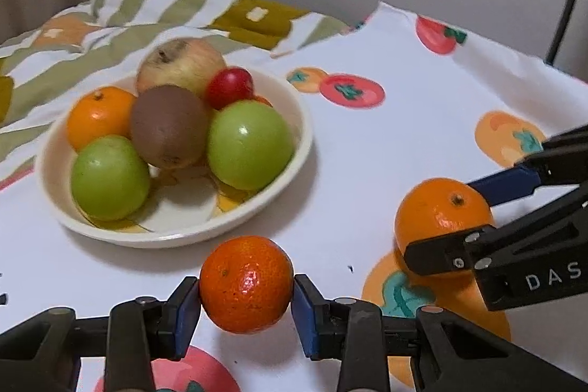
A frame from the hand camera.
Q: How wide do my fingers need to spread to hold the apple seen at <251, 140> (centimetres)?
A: 5.2 centimetres.
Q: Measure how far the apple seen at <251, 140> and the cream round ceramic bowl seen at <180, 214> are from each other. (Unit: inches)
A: 2.6 inches.
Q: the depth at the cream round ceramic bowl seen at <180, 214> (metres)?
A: 0.250 metres.
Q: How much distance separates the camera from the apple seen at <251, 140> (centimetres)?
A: 23.3 centimetres.
